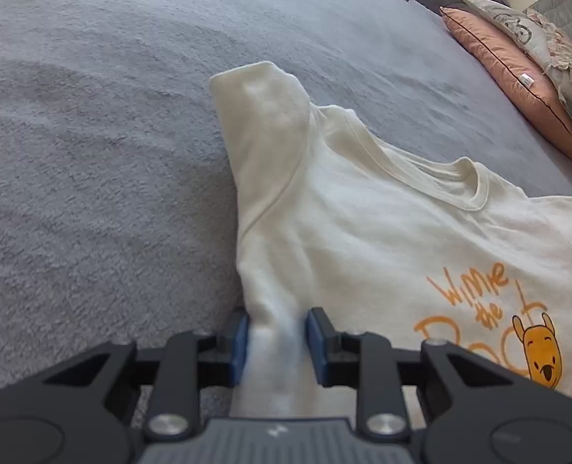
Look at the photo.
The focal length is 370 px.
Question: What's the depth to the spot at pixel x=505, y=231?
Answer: 267 millimetres.

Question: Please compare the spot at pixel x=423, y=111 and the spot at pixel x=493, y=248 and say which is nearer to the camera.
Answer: The spot at pixel x=493, y=248.

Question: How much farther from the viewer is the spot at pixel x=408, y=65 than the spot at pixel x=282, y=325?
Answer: 366 millimetres.

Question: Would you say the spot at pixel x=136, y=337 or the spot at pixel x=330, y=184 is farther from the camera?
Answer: The spot at pixel x=330, y=184.

